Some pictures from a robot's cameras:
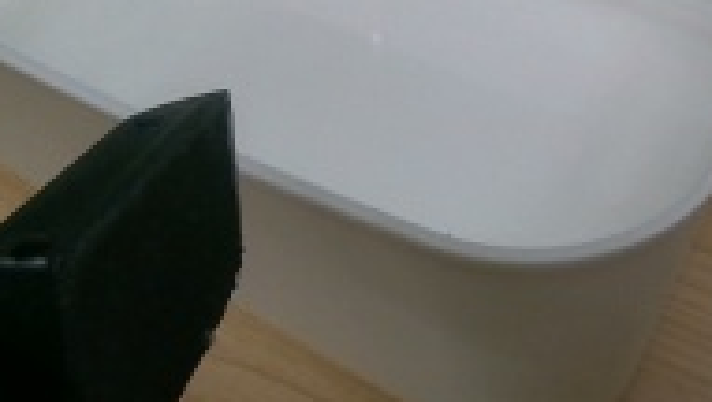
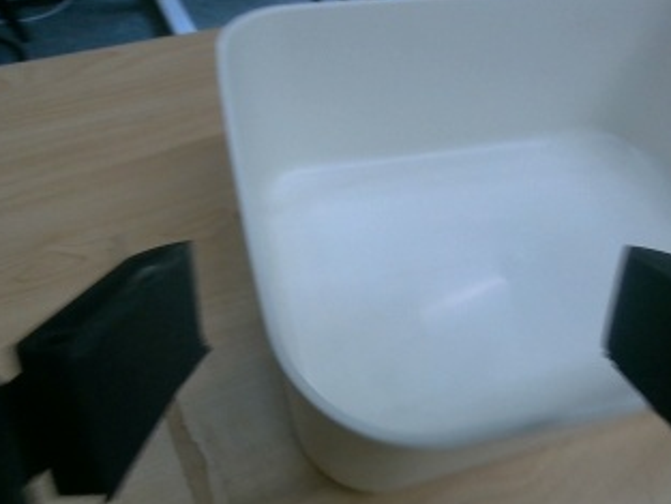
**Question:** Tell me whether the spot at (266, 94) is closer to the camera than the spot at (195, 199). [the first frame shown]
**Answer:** No.

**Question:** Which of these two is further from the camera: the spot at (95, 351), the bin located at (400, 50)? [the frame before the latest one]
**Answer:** bin located at (400, 50)

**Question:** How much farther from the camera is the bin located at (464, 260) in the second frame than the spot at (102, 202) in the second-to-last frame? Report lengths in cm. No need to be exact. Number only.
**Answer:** 17

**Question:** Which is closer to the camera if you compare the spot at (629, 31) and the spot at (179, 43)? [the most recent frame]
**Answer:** spot at (629, 31)

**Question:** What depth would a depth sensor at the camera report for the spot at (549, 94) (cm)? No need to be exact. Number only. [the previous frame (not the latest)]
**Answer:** 26

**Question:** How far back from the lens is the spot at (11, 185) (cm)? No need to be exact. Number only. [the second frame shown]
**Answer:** 27

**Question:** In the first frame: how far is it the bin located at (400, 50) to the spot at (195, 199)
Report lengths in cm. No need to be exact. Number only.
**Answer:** 20

